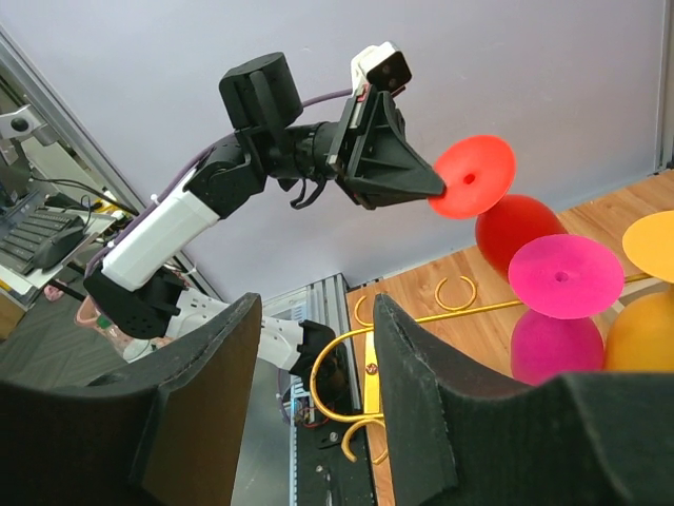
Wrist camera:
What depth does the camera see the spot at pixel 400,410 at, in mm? Roughly 91 mm.
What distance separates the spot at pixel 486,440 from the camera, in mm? I'd say 49 mm.
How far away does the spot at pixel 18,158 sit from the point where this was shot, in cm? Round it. Its depth is about 70 cm.
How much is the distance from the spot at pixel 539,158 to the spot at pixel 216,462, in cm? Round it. 89 cm or so.
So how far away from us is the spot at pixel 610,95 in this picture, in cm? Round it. Around 76 cm.
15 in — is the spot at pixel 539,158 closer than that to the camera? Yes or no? no
